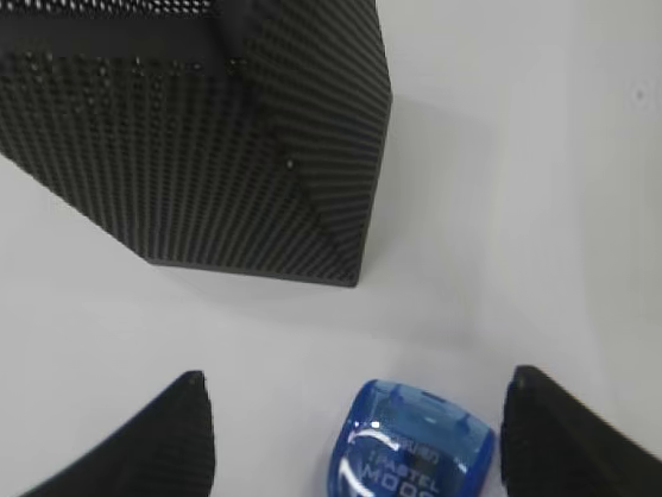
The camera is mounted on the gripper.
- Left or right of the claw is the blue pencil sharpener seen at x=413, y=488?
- right
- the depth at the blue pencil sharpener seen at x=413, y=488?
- 13.9 centimetres
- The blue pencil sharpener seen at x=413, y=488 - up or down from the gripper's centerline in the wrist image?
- down
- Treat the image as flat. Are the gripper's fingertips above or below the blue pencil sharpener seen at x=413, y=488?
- above
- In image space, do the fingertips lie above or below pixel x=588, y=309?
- below
